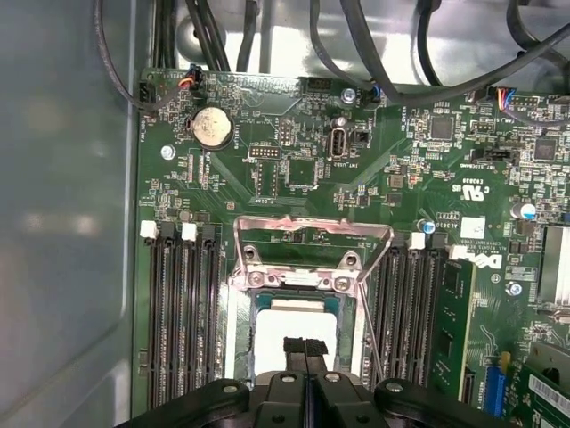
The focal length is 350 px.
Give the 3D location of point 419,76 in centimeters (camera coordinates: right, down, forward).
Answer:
(7.7, -8.1, 20.0)

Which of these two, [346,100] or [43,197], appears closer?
[43,197]

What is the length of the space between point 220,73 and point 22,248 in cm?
12.6

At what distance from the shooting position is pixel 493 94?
0.176m

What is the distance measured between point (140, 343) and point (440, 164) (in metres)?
0.195

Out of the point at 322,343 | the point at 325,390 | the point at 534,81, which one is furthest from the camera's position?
the point at 534,81

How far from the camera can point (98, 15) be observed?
0.472ft

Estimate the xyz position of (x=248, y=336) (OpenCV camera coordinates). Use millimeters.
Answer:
(-20, 66, 196)

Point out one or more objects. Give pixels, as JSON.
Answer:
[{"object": "motherboard socket", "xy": [278, 342]}]

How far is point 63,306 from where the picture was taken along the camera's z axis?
13.6cm

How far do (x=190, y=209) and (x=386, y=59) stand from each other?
5.52 inches

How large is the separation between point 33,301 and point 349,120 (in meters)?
0.162

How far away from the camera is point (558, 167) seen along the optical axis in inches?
7.59

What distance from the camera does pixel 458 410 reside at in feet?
0.295

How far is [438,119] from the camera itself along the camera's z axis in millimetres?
191

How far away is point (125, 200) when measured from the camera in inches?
7.29

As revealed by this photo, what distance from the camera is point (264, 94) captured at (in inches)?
7.43

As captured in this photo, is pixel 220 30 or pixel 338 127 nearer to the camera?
pixel 338 127
